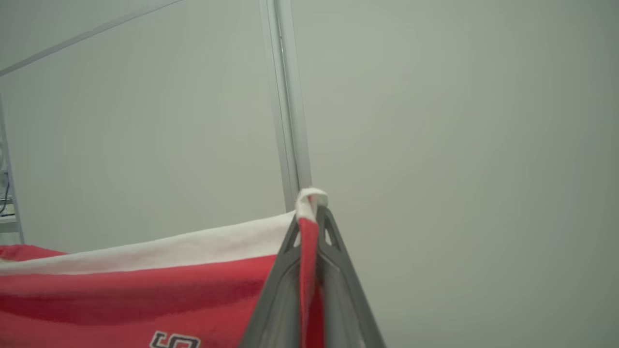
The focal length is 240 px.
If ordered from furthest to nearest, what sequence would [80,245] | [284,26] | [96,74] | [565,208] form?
[80,245] > [96,74] > [284,26] > [565,208]

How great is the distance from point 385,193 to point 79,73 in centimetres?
94.9

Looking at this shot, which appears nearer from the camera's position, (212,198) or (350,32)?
(350,32)

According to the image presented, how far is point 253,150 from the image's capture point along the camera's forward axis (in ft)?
1.894

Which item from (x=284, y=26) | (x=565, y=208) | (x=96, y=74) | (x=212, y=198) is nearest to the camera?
(x=565, y=208)

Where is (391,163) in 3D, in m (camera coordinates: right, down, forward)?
(0.172, -0.065, 0.499)

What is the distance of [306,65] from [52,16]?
2.871 ft

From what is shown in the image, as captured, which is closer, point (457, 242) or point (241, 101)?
point (457, 242)

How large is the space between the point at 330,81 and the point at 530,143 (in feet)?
1.334

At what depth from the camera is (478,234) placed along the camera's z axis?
46.7cm

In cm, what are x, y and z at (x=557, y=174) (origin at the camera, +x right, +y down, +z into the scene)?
(45.9, -3.7, 42.5)

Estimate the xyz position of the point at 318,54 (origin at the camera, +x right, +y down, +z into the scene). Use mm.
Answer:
(20, -308, 521)

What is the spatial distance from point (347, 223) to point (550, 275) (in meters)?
0.400

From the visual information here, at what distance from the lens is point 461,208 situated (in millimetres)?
471

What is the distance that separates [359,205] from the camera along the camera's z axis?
522 mm

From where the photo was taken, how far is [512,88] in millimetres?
433

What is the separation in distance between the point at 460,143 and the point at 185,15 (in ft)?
2.356

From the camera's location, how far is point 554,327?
44.2 centimetres

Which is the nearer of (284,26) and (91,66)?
(284,26)

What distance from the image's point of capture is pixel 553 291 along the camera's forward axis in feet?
1.440

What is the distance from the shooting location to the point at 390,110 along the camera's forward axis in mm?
492

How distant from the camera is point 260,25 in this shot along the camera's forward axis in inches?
21.55

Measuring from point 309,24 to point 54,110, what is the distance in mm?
843
